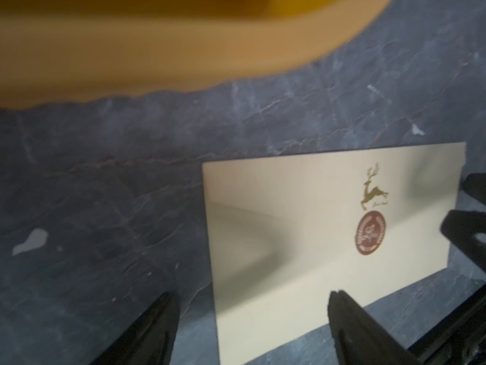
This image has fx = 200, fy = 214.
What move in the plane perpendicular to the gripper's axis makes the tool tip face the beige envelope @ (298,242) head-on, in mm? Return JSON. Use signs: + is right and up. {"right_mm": 27, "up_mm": 5}
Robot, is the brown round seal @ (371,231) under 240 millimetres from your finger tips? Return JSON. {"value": true}
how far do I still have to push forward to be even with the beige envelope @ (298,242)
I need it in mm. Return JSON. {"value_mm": 31}
